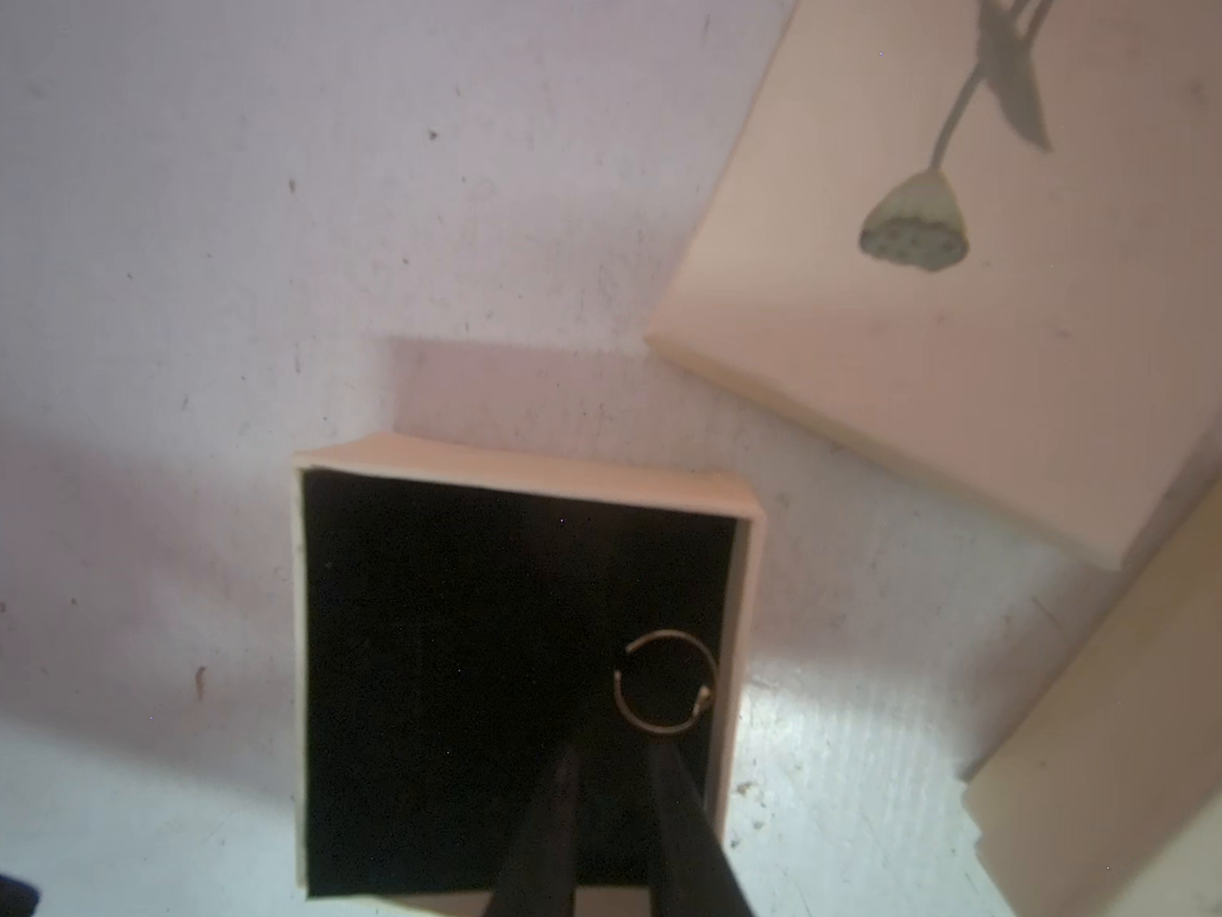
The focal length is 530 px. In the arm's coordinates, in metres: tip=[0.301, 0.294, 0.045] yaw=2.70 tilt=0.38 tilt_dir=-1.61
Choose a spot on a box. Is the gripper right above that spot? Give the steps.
Box: pixel (411, 622)
Spot straight below the gripper: (624, 745)
Gap right in the image ≈ -0.041 m
Gap up in the image ≈ 0.023 m
Image right, in the arm's axes = (cos(yaw), sin(yaw)) = (cos(2.70), sin(2.70)) = (-0.904, 0.427)
Image up, in the arm's axes = (-sin(yaw), cos(yaw)) = (-0.427, -0.904)
Move = gap right * image right + gap up * image up = -0.041 * (-0.904, 0.427) + 0.023 * (-0.427, -0.904) = (0.027, -0.038) m
Target = tip + move = (0.301, 0.294) + (0.027, -0.038) = (0.328, 0.256) m
Distance to move = sqrt(0.027^2 + (-0.038)^2) = 0.047 m
Lined up (within 0.02 m)? 0.047 >= 0.02, so no
